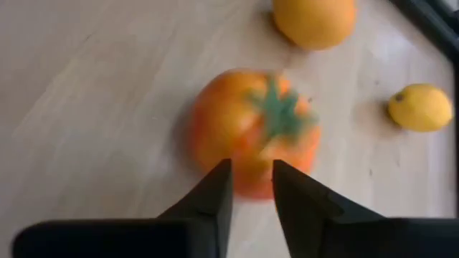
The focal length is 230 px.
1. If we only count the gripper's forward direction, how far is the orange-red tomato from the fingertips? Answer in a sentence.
Along the gripper's pointing direction, the orange-red tomato lies ahead of the fingertips by 1.2 cm.
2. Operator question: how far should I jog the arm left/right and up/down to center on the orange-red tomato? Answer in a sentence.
For a straight-on approach to the orange-red tomato, shift the end effector 0.0 cm left and 1.2 cm up.
